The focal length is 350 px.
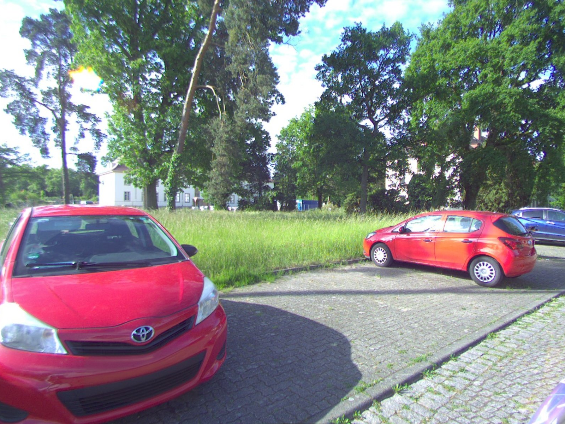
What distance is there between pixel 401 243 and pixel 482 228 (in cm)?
186

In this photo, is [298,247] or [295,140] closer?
[298,247]

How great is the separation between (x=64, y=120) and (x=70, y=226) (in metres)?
44.6

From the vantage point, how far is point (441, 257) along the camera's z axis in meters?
7.73

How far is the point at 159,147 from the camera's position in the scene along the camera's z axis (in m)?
26.6

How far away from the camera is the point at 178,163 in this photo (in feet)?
83.5

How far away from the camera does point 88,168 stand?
126 ft

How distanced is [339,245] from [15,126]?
41.4m

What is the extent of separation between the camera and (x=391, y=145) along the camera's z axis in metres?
31.0

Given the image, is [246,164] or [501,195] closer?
[501,195]

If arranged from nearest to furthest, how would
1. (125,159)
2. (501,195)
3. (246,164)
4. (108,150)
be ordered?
(125,159) → (108,150) → (501,195) → (246,164)

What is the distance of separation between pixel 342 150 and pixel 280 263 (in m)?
25.7

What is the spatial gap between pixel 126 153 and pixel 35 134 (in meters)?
16.3

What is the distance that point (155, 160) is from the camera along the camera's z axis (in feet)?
95.7

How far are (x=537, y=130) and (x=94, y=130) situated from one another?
4590 centimetres

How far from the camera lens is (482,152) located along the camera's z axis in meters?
32.9

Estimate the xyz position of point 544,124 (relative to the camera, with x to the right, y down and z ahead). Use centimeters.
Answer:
(2224, -709, 2909)

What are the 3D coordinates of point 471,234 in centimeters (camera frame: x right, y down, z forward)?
(396, 45, 724)

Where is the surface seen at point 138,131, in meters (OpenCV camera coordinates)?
(-11.61, -6.21, 28.49)

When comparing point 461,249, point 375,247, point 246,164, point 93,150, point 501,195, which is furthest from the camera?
point 246,164

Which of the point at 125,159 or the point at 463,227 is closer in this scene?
the point at 463,227

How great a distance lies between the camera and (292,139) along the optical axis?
173ft

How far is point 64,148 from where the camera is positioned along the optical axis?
124 feet
